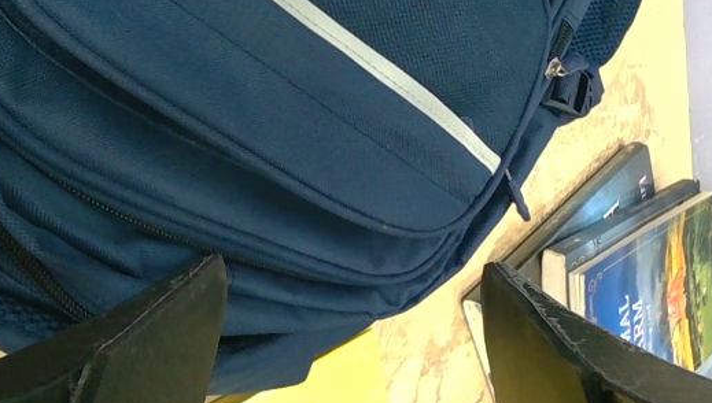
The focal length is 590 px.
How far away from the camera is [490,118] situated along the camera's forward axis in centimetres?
27.5

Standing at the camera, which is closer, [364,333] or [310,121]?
[310,121]

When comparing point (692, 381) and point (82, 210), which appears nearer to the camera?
point (692, 381)

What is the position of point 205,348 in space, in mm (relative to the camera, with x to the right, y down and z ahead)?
(-33, 32, 132)

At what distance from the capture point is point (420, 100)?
0.793ft

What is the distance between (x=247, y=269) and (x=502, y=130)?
0.139m

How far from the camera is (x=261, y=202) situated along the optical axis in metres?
0.215

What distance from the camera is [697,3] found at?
54.4 cm

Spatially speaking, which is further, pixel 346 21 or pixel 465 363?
pixel 465 363

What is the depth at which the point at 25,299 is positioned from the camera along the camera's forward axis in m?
0.184

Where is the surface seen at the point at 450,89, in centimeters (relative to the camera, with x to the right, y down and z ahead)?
(4.2, -4.9, 25.6)

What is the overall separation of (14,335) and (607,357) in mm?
165

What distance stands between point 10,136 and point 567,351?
155 mm

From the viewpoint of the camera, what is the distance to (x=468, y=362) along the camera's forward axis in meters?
0.384

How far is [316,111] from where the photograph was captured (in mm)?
216

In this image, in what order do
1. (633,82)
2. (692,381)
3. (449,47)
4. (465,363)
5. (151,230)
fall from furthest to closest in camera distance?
(633,82) > (465,363) > (449,47) > (151,230) > (692,381)

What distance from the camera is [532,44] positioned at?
0.940ft

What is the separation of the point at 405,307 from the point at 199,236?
0.117 m

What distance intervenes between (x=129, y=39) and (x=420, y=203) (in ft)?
0.439

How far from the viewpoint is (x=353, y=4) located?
22.1 centimetres

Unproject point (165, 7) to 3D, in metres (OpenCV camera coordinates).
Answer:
(-0.057, -0.059, 0.178)

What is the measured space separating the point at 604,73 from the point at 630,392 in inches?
16.21

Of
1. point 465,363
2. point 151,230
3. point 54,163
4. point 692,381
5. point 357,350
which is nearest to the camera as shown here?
point 692,381
